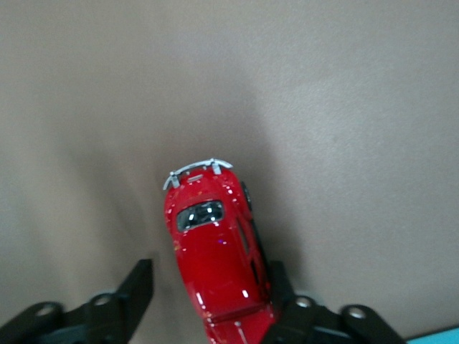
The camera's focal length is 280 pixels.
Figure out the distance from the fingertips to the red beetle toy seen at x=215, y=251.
1.7 inches
